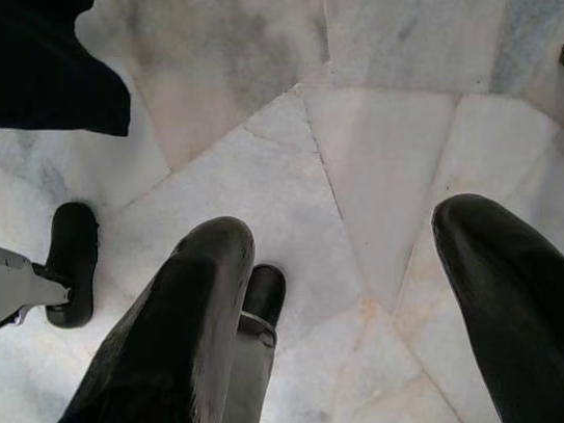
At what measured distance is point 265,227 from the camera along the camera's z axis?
0.65m

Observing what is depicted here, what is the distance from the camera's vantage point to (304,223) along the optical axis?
644 mm

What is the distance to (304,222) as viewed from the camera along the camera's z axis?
64.4 centimetres

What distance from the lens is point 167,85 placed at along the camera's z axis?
648mm

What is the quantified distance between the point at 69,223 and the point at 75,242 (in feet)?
0.10

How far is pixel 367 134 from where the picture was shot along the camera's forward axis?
633mm

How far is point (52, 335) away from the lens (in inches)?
26.79

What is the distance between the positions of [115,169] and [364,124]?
1.278ft

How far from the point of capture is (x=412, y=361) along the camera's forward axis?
641 mm

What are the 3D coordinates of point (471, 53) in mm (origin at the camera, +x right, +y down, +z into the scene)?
(283, -236, 624)

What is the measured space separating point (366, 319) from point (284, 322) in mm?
127

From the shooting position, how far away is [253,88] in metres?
0.64

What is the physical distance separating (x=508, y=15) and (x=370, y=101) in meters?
0.24

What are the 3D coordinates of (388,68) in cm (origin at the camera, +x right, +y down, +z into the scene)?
(16.1, -21.4, 62.8)

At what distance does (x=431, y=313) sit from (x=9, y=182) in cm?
69.6

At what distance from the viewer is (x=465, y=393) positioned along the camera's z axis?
63.9 cm

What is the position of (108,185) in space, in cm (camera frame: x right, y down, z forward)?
(-27.1, -4.0, 66.1)

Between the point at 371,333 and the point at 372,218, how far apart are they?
177 millimetres
